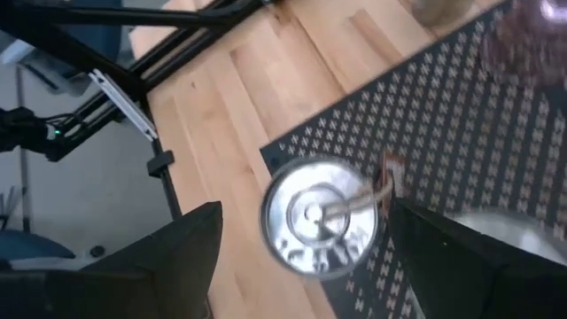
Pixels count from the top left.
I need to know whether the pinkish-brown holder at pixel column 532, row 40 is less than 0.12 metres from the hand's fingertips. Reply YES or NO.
NO.

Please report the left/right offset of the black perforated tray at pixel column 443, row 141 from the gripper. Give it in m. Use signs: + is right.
0.128

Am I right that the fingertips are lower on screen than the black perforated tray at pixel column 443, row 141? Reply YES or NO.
YES.

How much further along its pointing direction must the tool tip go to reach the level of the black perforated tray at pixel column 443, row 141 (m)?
0.139

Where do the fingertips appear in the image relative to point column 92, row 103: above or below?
Below.

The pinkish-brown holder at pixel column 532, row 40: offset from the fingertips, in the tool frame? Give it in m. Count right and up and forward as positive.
[0.176, 0.066, 0.135]

